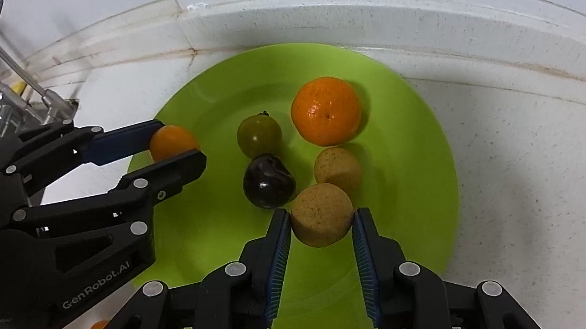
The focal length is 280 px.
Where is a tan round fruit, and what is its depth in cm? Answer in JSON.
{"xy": [321, 209], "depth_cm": 10.8}
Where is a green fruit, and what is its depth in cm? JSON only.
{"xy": [260, 133], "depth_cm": 15.9}
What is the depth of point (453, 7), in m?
0.167
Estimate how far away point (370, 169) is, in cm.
15.9
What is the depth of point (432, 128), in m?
0.151
